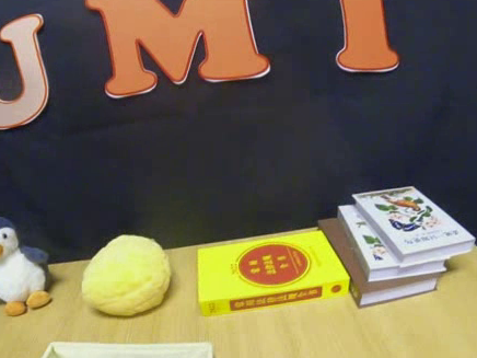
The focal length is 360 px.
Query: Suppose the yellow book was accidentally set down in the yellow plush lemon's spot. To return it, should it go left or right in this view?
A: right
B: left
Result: A
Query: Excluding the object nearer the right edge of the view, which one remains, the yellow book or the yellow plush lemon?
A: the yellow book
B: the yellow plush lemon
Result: B
